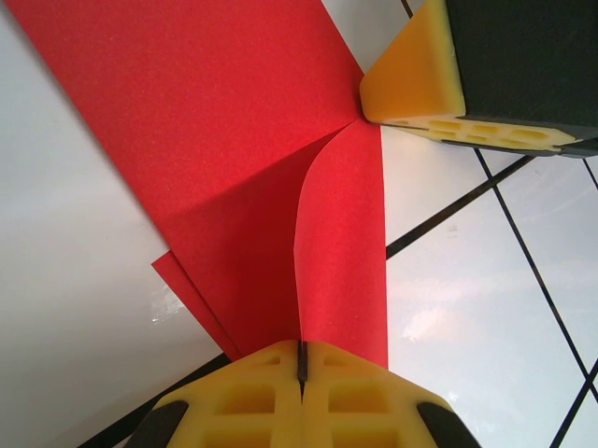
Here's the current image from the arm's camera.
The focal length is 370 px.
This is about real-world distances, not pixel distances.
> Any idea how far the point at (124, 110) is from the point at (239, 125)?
30 mm.
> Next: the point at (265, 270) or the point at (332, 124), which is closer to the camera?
The point at (265, 270).
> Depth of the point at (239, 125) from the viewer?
106 mm.
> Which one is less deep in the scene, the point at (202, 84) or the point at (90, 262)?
The point at (90, 262).
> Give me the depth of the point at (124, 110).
91 mm.
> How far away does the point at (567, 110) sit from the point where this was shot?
90 mm.
